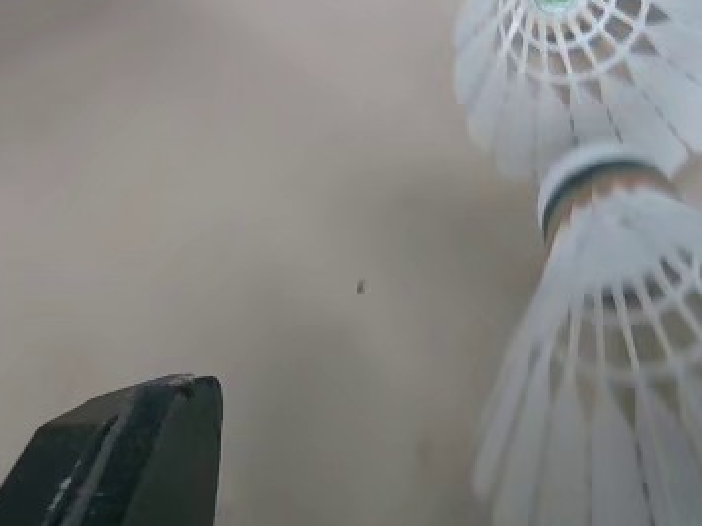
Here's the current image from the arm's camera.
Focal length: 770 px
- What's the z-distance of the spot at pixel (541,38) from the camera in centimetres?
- 17.2 cm
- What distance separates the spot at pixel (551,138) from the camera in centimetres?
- 15.8 cm
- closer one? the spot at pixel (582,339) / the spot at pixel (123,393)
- The spot at pixel (123,393)
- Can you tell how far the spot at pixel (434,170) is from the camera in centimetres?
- 15.4 cm
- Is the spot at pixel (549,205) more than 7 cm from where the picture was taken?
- Yes
